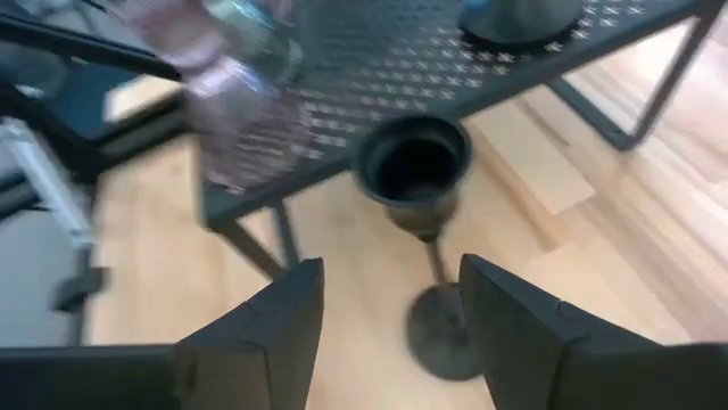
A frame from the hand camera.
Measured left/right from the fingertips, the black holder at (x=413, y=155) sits 0.6 inches right.
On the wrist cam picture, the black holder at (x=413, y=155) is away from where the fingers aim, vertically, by 0.7 inches up.
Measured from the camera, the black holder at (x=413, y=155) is 6.9 inches away.
